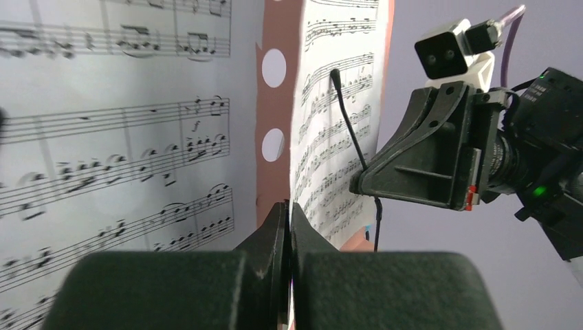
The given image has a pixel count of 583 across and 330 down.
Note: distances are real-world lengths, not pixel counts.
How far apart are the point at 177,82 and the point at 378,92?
0.18 meters

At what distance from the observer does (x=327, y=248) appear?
88 mm

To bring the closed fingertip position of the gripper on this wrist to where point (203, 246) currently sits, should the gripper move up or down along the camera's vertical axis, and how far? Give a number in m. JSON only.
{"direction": "down", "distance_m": 0.020}

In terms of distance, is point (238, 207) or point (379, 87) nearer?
point (238, 207)

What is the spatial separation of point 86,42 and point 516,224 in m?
0.81

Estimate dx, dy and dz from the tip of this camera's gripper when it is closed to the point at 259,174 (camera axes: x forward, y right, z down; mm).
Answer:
(20, -17, -15)

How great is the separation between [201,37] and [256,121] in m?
0.05

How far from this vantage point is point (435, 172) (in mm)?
235

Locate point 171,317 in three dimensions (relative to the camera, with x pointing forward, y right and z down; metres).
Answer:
(0.029, -0.012, 0.015)

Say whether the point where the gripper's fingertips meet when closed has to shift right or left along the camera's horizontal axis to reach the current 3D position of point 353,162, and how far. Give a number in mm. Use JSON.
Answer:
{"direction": "right", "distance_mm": 52}

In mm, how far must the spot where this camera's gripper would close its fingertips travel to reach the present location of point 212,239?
43

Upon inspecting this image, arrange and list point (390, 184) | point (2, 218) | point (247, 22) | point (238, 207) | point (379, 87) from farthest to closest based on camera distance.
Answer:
1. point (379, 87)
2. point (390, 184)
3. point (238, 207)
4. point (247, 22)
5. point (2, 218)

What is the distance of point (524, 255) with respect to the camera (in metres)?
0.65

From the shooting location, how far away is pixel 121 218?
11.1cm

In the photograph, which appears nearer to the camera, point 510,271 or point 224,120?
point 224,120

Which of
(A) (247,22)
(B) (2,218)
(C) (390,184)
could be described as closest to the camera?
(B) (2,218)

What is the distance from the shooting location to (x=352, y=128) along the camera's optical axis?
23.4 centimetres

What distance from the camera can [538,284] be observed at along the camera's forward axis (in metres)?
0.65

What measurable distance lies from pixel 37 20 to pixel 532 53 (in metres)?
0.71

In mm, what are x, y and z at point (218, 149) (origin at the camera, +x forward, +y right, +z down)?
(142, -35, -9)

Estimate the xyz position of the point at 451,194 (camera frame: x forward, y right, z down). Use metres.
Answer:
(0.230, 0.124, 0.020)

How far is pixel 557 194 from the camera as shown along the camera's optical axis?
10.44 inches

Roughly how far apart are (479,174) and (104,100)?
9.68 inches

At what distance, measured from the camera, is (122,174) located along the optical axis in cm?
10.8

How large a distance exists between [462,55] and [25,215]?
30.1 centimetres

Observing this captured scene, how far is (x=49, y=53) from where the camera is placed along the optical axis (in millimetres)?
83

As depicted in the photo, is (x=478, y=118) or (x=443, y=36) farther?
(x=443, y=36)
